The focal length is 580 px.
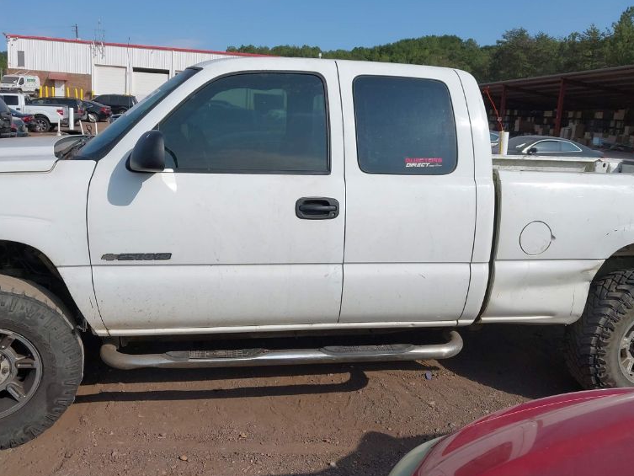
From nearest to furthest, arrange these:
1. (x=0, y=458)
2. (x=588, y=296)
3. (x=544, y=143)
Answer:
(x=0, y=458)
(x=588, y=296)
(x=544, y=143)

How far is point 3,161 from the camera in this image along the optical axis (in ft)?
10.1

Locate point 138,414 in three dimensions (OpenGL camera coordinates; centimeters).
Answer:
(-109, -108, -356)

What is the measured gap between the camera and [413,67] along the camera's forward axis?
3.56m

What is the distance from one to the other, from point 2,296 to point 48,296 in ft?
0.75

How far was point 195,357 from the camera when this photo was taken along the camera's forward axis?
130 inches

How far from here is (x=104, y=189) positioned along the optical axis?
303cm

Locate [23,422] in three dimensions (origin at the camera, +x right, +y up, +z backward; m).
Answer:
(-1.59, -1.00, -3.16)

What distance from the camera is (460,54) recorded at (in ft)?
237

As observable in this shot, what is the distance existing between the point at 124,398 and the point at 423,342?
221 centimetres

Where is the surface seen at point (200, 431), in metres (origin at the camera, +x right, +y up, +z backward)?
(-0.68, -1.13, -3.40)

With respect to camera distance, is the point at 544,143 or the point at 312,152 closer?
the point at 312,152

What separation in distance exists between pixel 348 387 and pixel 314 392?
0.79ft

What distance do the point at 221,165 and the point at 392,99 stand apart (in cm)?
110

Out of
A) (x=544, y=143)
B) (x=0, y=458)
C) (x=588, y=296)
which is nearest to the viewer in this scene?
(x=0, y=458)

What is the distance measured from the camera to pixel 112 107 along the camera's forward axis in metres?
36.6

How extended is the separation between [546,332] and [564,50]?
5741cm

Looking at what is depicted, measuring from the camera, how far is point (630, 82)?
28656 millimetres

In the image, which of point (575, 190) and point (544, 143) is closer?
point (575, 190)

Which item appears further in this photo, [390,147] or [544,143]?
[544,143]

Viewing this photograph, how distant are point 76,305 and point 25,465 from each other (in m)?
0.85

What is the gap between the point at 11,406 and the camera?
3177 mm

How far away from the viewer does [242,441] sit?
333 cm
